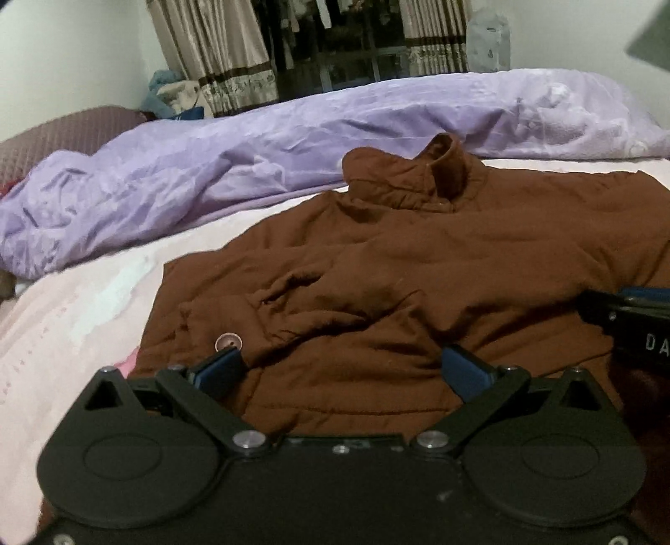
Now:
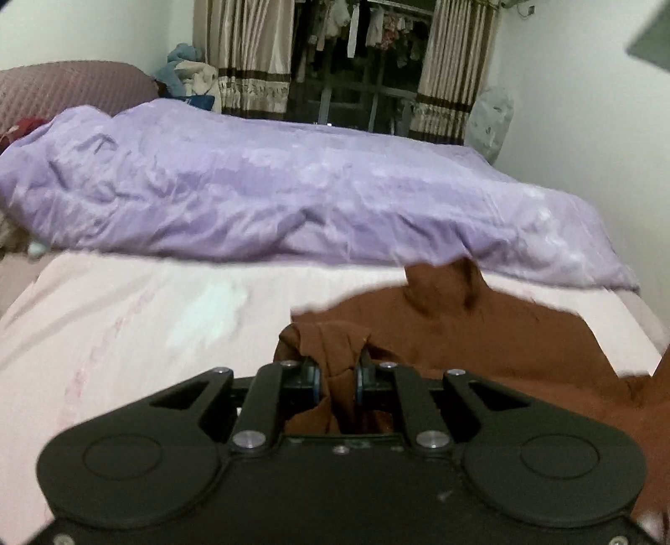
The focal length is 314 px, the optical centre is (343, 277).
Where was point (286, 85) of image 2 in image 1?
[270, 72]
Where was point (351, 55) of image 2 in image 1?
[328, 26]
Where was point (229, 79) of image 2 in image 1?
[211, 85]
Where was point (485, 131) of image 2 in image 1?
[487, 55]
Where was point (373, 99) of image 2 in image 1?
[372, 64]
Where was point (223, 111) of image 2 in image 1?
[215, 117]
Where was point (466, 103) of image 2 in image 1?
[458, 34]
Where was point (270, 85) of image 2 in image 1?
[254, 78]
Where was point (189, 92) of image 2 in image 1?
[178, 111]
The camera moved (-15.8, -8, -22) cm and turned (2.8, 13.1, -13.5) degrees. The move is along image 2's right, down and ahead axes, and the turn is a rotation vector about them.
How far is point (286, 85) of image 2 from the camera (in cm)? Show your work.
In image 1: (270, 72)
Lens distortion: too large to triangulate
Estimated depth ≈ 190.2 cm
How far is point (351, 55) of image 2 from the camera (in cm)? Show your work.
In image 1: (328, 26)
Lens distortion: too large to triangulate
Estimated depth ≈ 231.9 cm
